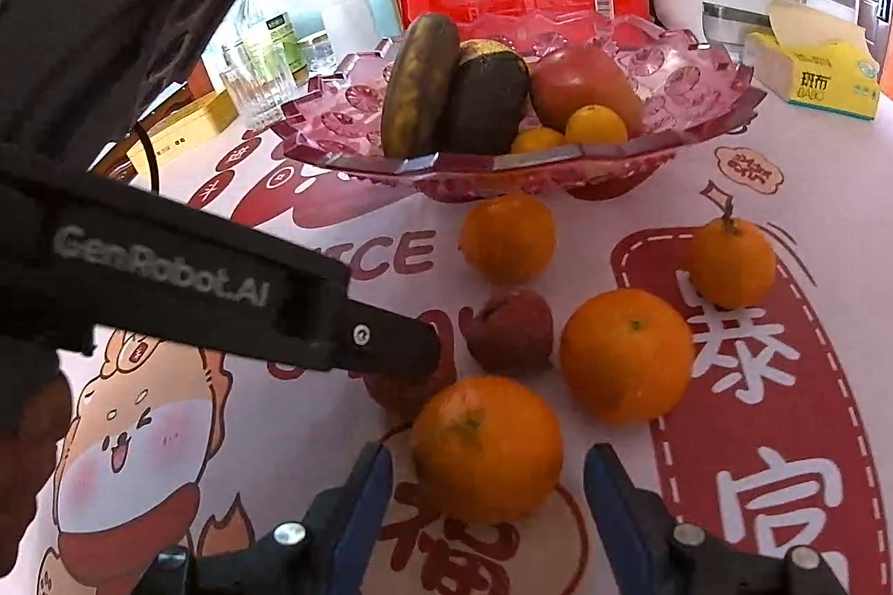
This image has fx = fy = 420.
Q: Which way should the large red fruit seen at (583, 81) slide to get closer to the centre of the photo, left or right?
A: left
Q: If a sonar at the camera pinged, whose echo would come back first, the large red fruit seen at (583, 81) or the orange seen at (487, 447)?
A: the orange
